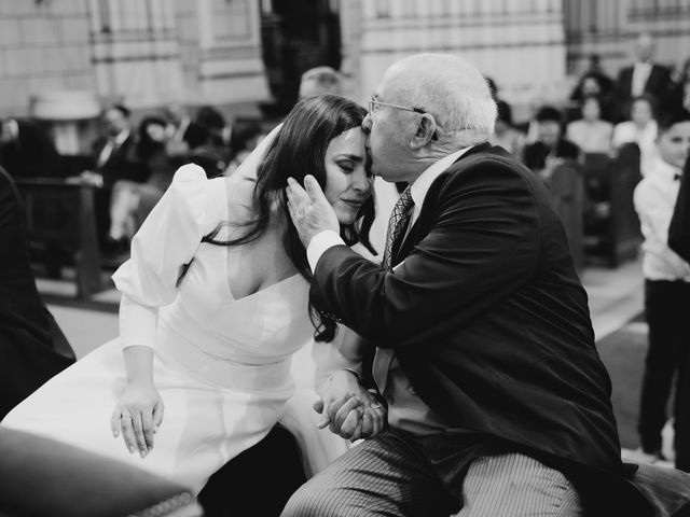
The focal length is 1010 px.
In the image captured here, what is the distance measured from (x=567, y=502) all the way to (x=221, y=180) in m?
1.46

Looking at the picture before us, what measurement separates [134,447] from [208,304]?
0.48 metres

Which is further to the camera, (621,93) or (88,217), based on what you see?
(621,93)

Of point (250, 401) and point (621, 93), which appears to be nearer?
point (250, 401)

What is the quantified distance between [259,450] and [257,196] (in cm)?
87

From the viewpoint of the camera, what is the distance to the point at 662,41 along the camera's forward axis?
69.0ft

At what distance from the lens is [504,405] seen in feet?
8.22

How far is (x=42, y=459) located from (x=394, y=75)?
1.52 metres

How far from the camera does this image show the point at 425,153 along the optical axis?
2.72 m

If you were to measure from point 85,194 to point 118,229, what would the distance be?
141 cm

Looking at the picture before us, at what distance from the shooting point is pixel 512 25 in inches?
580

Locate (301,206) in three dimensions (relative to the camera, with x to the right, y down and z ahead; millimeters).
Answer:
(-122, -146, 2828)

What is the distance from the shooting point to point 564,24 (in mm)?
21172

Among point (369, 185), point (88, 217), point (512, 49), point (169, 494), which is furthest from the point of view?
point (512, 49)

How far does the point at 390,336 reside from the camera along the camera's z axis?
8.33ft

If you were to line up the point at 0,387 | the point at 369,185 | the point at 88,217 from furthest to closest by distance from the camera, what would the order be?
the point at 88,217
the point at 0,387
the point at 369,185

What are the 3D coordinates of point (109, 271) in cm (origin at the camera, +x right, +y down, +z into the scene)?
(-237, 14, 1016)

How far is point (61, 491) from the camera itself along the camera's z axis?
4.60ft

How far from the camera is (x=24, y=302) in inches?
167

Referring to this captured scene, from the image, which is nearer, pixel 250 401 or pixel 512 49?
pixel 250 401

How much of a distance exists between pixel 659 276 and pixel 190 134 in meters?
6.62

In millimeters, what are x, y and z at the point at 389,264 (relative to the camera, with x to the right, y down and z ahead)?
(126, 17, 2857)

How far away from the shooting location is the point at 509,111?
9422 millimetres
